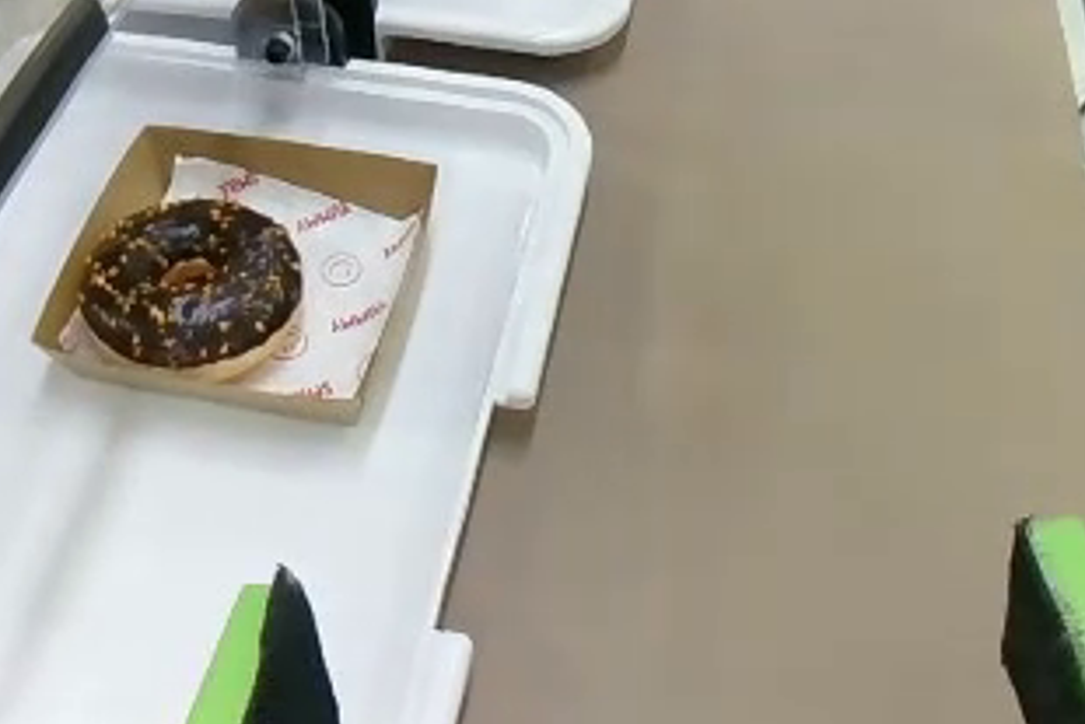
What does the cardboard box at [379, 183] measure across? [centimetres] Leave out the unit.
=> 14.9
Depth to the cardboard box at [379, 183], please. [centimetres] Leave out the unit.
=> 56.2
